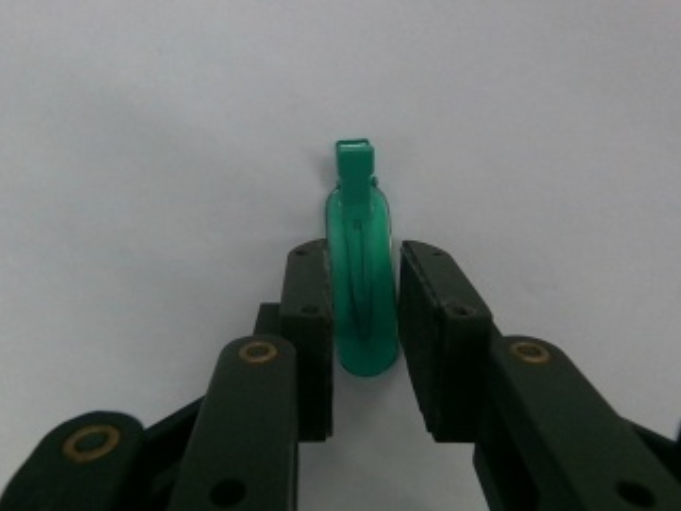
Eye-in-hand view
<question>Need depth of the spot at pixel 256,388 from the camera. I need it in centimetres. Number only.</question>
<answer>6.2</answer>
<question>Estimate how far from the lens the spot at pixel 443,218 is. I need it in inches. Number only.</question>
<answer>4.3</answer>
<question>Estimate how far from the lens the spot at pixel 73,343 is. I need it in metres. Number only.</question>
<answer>0.111</answer>
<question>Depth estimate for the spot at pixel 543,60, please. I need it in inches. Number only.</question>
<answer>4.2</answer>
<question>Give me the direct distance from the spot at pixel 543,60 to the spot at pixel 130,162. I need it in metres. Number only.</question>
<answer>0.099</answer>
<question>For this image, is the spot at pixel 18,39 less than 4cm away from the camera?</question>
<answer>No.</answer>
